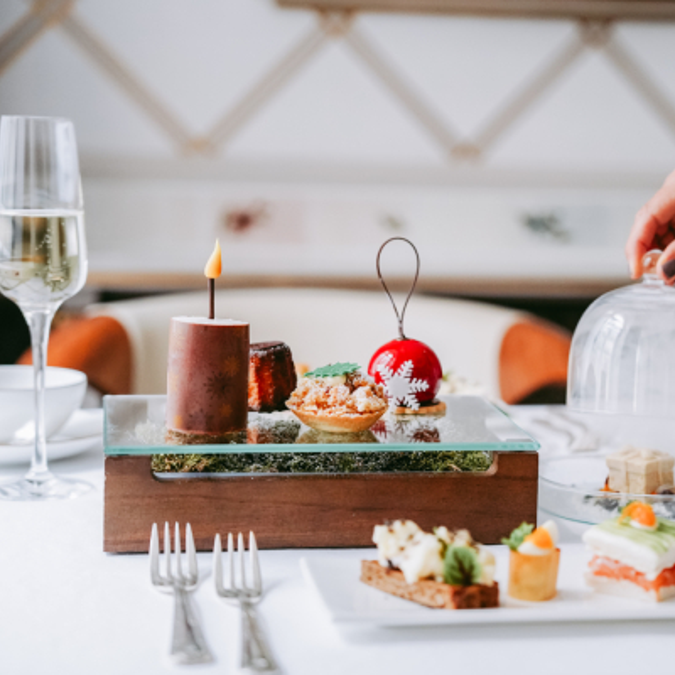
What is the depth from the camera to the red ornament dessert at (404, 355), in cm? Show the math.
Edge pixels: (396, 237), (408, 414)
True size parallel to the image plane ~ 14.9 cm
Size in pixels = sqrt((408 - 396)**2 + (414 - 237)**2) = 177 px
Focal length ~ 960 px
Distance = focal length * true size / size in pixels = 960 * 14.9 / 177 = 80.8 cm
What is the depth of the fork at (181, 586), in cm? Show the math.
Edge pixels: (166, 522), (188, 664)
True size parallel to the image plane ~ 8.3 cm
Size in pixels = sqrt((188 - 166)**2 + (664 - 522)**2) = 144 px
Distance = focal length * true size / size in pixels = 960 * 8.3 / 144 = 55.3 cm
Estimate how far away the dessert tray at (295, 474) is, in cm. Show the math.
Edge pixels: (104, 471), (536, 471)
True size parallel to the image plane ~ 31.1 cm
Size in pixels = 536 - 104 = 432 px
Distance = focal length * true size / size in pixels = 960 * 31.1 / 432 = 69.1 cm
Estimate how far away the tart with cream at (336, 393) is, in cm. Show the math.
Edge pixels: (285, 402), (387, 402)
True size parallel to the image plane ~ 7.7 cm
Size in pixels = 387 - 285 = 102 px
Distance = focal length * true size / size in pixels = 960 * 7.7 / 102 = 72.5 cm
